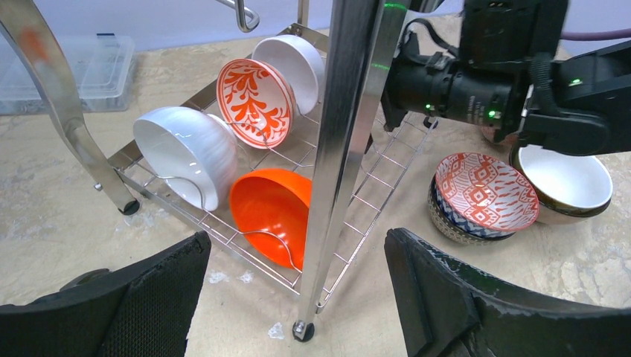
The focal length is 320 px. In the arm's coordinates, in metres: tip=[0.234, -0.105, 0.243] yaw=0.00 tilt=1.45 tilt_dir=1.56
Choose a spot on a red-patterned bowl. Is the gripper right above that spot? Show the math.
Red-patterned bowl: pixel (487, 193)
Where the gripper would land: (292, 330)
Offset right in the image ≈ 0.243 m
Offset up in the image ≈ 0.162 m
Image right, in the arm's axes = (cos(yaw), sin(yaw)) = (cos(0.00), sin(0.00)) = (1.000, 0.000)
Image up, in the arm's axes = (-sin(yaw), cos(yaw)) = (0.000, 1.000)
Move = offset right · image right + offset up · image up = 0.243 · (1.000, 0.000) + 0.162 · (0.000, 1.000) = (0.243, 0.162) m
New position = tip + move = (0.234, -0.105) + (0.243, 0.162) = (0.477, 0.057) m
Length of the move = √(0.243² + 0.162²) = 0.292 m
Lined up (within 0.02 m)? 0.292 ≥ 0.02, so no
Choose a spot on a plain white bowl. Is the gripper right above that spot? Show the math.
Plain white bowl: pixel (184, 139)
Where the gripper would land: (292, 330)
Offset right in the image ≈ -0.107 m
Offset up in the image ≈ 0.131 m
Image right, in the arm's axes = (cos(yaw), sin(yaw)) = (cos(0.00), sin(0.00)) = (1.000, 0.000)
Image up, in the arm's axes = (-sin(yaw), cos(yaw)) = (0.000, 1.000)
Move = offset right · image right + offset up · image up = -0.107 · (1.000, 0.000) + 0.131 · (0.000, 1.000) = (-0.107, 0.131) m
New position = tip + move = (0.234, -0.105) + (-0.107, 0.131) = (0.127, 0.026) m
Length of the move = √((-0.107)² + 0.131²) = 0.169 m
Lined up (within 0.02 m)? 0.169 ≥ 0.02, so no
